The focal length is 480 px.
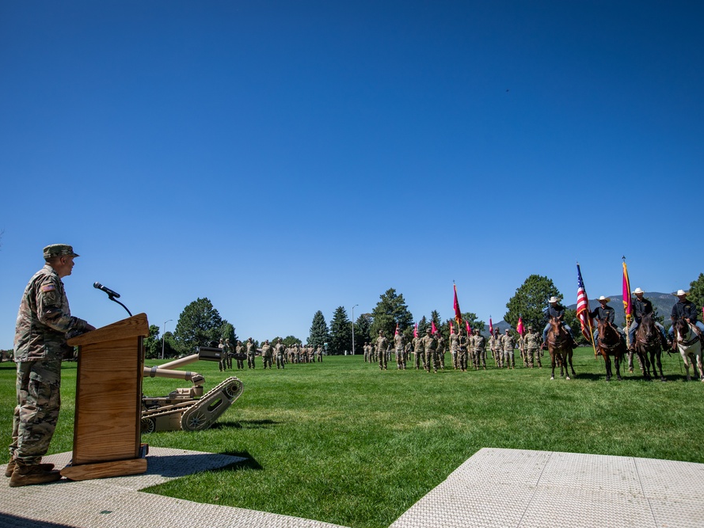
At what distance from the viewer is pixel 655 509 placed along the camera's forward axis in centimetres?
353

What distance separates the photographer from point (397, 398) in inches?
472

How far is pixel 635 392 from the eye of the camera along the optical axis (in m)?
12.0

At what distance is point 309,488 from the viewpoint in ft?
14.5

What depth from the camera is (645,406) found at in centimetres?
959

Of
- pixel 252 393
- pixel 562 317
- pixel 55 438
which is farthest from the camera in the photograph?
pixel 562 317

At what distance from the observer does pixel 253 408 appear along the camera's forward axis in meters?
10.8

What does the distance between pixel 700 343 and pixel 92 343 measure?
53.8ft

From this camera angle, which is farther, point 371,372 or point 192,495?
point 371,372

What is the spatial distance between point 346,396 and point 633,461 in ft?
27.5

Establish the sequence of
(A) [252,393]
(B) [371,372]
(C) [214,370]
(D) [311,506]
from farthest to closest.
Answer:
1. (C) [214,370]
2. (B) [371,372]
3. (A) [252,393]
4. (D) [311,506]

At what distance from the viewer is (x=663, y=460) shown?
5.07 meters

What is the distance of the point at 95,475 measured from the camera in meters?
4.39

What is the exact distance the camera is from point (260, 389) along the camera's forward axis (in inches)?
628

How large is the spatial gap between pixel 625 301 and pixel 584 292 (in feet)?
7.68

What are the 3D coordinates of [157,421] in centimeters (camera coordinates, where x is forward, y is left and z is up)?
(756, 306, -248)

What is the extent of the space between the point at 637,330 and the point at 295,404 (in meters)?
11.6

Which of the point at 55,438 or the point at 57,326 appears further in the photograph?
the point at 55,438

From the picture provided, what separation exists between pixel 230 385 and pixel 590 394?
342 inches

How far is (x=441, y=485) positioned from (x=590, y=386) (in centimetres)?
1109

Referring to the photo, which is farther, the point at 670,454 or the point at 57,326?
the point at 670,454

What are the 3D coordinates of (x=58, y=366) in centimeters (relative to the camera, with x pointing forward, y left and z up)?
(463, 285, -99)

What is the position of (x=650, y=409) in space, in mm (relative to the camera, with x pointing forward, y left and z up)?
(9158, -5578, -2722)
